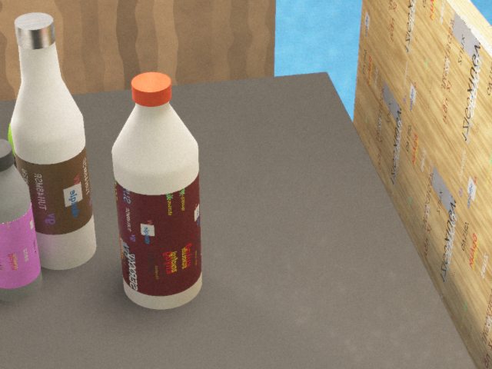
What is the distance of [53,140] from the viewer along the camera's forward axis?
2.730ft

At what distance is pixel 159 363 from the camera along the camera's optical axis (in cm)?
81.9

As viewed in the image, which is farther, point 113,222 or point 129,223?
point 113,222

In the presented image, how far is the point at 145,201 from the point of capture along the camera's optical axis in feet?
2.636

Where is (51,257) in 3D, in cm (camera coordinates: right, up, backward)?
(-17.2, -6.5, -90.4)

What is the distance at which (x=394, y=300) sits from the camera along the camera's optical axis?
0.880 meters

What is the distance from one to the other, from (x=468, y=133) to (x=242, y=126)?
11.55 inches

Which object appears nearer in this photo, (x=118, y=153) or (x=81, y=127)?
(x=118, y=153)

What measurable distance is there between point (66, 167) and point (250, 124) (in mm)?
303

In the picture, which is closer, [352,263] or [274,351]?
[274,351]

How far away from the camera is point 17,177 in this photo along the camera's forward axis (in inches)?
32.50

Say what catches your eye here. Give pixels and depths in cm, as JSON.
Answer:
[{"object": "bottle", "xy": [51, 150], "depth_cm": 83.7}]

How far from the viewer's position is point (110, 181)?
1.022 meters

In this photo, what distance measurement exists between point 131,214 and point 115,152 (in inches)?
2.07

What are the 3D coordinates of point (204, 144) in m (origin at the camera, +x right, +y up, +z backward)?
(-0.044, 0.042, -1.076)

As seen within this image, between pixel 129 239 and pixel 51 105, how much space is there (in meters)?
0.126

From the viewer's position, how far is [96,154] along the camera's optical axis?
1061 millimetres

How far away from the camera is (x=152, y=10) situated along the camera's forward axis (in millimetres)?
1484
